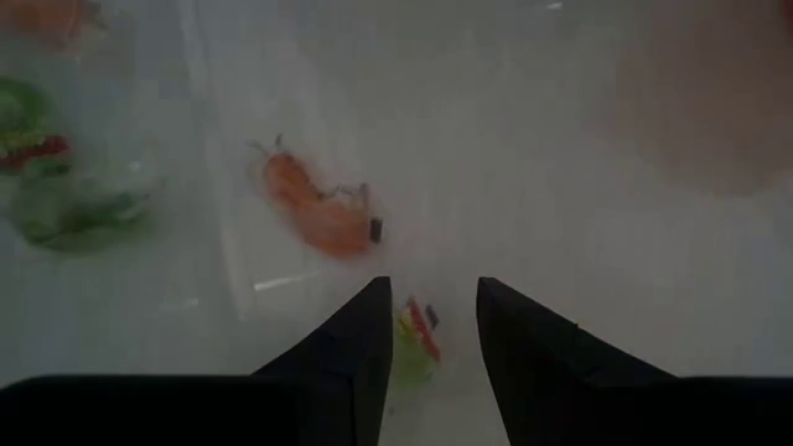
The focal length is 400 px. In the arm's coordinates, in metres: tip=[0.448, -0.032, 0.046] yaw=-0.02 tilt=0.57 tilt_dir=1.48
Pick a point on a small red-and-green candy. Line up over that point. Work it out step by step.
Small red-and-green candy: pixel (420, 337)
Where the gripper would land: (422, 297)
Offset right in the picture ~ -0.001 m
Offset up in the picture ~ -0.015 m
Picture right, in the arm's axes = (cos(yaw), sin(yaw)) = (cos(-0.02), sin(-0.02)) = (1.000, -0.020)
Picture up, in the arm's axes = (-sin(yaw), cos(yaw)) = (0.020, 1.000)
Move = offset right * picture right + offset up * picture up = -0.001 * (1.000, -0.020) + (-0.015) * (0.020, 1.000) = (-0.001, -0.015) m
Goal = tip + move = (0.448, -0.032) + (-0.001, -0.015) = (0.447, -0.047) m
Length of the move = sqrt((-0.001)**2 + (-0.015)**2) = 0.015 m
Lined up before the move (within 0.02 m)? 0.015 < 0.02, so yes
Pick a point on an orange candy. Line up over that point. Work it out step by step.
Orange candy: pixel (316, 211)
Where the gripper would land: (422, 297)
Offset right in the picture ~ -0.042 m
Offset up in the picture ~ 0.034 m
Picture right, in the arm's axes = (cos(yaw), sin(yaw)) = (cos(-0.02), sin(-0.02)) = (1.000, -0.020)
Picture up, in the arm's axes = (-sin(yaw), cos(yaw)) = (0.020, 1.000)
Move = offset right * picture right + offset up * picture up = -0.042 * (1.000, -0.020) + 0.034 * (0.020, 1.000) = (-0.041, 0.035) m
Goal = tip + move = (0.448, -0.032) + (-0.041, 0.035) = (0.407, 0.003) m
Length of the move = sqrt((-0.041)**2 + 0.035**2) = 0.054 m
Lined up before the move (within 0.02 m)? 0.054 >= 0.02, so no
